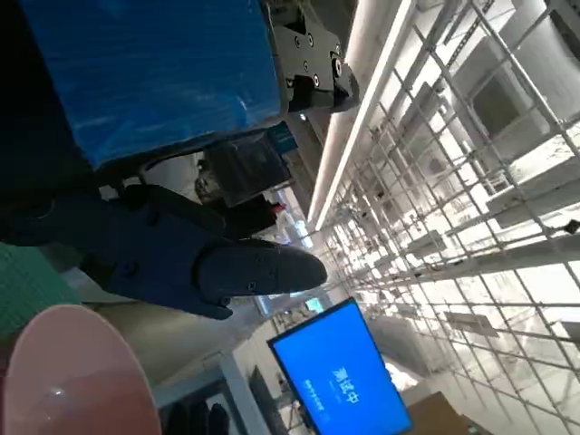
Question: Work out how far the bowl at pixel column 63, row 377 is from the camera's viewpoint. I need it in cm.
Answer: 33.8

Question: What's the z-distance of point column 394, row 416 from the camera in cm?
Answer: 128.3

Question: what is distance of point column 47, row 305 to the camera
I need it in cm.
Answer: 42.8

